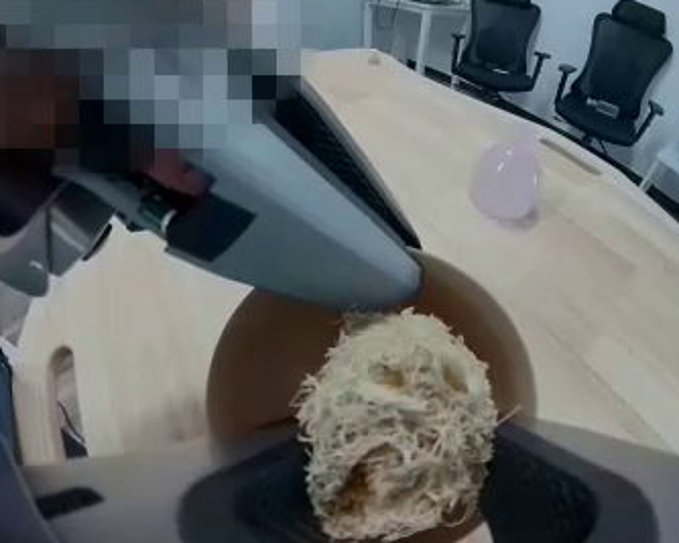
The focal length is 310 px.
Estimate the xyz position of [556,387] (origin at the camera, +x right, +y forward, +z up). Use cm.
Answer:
(15.1, 17.6, -8.6)

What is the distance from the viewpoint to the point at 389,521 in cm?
6.2

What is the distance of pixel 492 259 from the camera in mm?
256

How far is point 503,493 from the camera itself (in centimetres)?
6.1

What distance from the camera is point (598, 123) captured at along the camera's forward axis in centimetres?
123.4

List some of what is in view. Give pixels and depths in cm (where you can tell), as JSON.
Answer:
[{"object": "straw-coloured fibre scrubber", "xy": [391, 419], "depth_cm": 6.5}, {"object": "bowl", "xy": [259, 346]}]

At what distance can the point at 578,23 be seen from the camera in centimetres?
129.0

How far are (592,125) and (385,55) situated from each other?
139.7 cm

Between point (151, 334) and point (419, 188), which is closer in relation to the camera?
point (151, 334)

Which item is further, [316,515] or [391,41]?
[391,41]

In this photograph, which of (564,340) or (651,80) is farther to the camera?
(651,80)

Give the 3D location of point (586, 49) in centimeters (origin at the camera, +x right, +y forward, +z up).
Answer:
(156.0, 133.9, 152.7)

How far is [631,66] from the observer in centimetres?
108.3

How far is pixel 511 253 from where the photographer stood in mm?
259

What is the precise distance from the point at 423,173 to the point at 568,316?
8.98 inches

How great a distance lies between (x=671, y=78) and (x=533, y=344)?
230.2 centimetres

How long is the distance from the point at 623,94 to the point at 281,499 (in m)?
2.331

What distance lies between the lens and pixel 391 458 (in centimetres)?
6.2
